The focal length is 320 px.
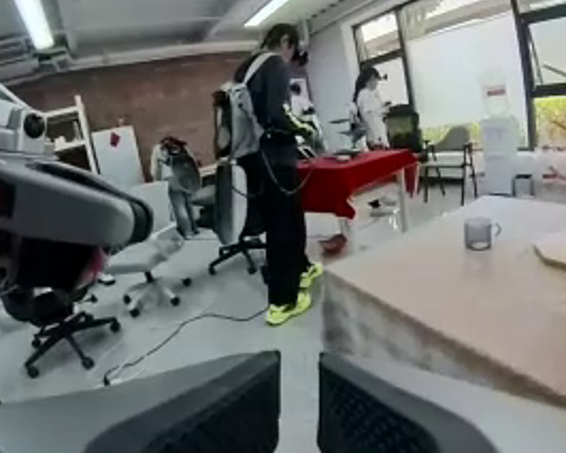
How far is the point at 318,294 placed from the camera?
207.5 cm

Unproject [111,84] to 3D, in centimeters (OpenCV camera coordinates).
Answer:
(-249.8, -200.5, 409.9)

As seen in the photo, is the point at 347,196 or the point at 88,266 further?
the point at 347,196

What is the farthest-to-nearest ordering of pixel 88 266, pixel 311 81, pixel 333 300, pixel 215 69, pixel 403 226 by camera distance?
pixel 311 81 > pixel 215 69 > pixel 403 226 > pixel 333 300 > pixel 88 266

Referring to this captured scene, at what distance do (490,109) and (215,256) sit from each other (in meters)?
3.25

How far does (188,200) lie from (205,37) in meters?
3.38

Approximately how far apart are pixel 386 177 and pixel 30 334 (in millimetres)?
2740

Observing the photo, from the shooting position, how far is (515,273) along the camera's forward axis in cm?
46.4

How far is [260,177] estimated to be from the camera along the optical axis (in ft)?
5.55

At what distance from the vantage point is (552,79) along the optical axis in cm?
259.8

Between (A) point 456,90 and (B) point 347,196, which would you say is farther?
(A) point 456,90

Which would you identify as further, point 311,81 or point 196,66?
point 311,81

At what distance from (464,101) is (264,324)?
367.6 centimetres

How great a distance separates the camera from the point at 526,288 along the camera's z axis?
0.42 m

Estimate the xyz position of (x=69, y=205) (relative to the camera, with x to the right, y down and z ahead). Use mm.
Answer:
(-116, -10, 158)

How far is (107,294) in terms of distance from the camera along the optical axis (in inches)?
101.90

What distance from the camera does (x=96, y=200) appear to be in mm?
162

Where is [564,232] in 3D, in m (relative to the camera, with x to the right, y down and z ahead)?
(0.560, 0.024, 0.512)

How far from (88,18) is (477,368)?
460.4 cm

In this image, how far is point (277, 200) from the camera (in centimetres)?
170.8

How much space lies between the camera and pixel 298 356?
5.101ft

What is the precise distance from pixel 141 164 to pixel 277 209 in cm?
310.6

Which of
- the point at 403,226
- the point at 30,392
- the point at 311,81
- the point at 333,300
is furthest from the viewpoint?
the point at 311,81
